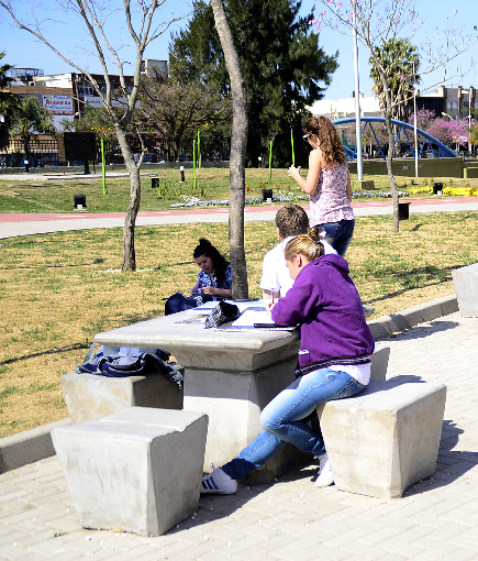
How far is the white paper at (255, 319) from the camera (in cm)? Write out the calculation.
Edge pixels: (233, 322), (274, 323)
Real span: about 24.0 cm
Span in pixels = sqrt((274 - 233)^2 + (323 - 322)^2) = 41 px
Focal length: about 770 px
Depth = focal length * real span / span in pixels = 770 * 24.0 / 41 = 450.7 cm
